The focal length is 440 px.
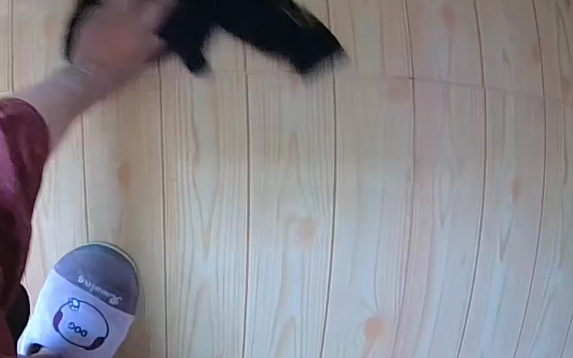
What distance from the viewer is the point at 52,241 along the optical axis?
0.501 meters

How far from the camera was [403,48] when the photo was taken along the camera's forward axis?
0.503m

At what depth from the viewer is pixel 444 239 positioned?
0.523 meters

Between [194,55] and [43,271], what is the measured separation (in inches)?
13.37

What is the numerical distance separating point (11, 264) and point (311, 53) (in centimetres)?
38.8

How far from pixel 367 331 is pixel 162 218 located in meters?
0.294

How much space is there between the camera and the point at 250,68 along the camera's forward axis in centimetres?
49.6

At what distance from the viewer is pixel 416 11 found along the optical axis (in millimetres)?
501

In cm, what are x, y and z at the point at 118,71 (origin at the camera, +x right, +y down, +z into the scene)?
(-17.0, -11.7, 43.0)

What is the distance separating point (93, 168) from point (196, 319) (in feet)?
0.748

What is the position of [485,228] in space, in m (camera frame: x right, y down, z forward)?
(0.263, 0.051, 0.525)

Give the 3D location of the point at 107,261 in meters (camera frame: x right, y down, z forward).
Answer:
(-0.212, 0.098, 0.486)

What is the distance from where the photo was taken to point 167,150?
500 millimetres

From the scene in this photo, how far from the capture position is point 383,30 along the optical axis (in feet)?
1.646

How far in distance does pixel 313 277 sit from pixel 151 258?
0.200 m

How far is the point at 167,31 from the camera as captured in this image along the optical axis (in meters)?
0.484

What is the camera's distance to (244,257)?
20.28 inches
